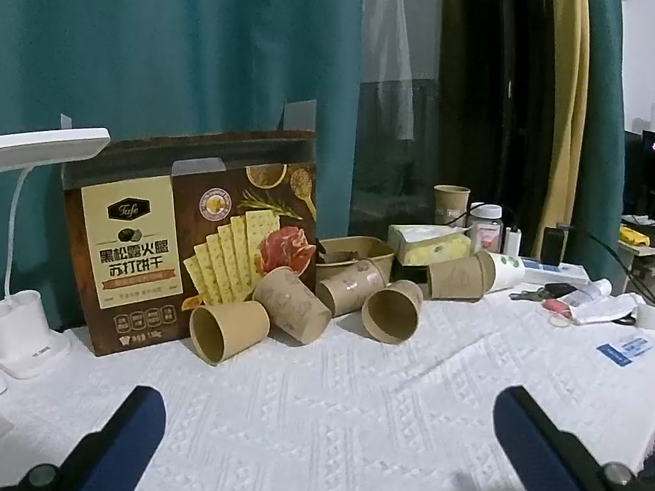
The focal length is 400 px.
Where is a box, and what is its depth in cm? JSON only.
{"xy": [191, 239], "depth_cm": 46.5}
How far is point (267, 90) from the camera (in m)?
0.563
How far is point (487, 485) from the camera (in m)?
0.282
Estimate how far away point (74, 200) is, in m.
0.376
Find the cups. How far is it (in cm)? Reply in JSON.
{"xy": [391, 311], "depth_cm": 51.4}
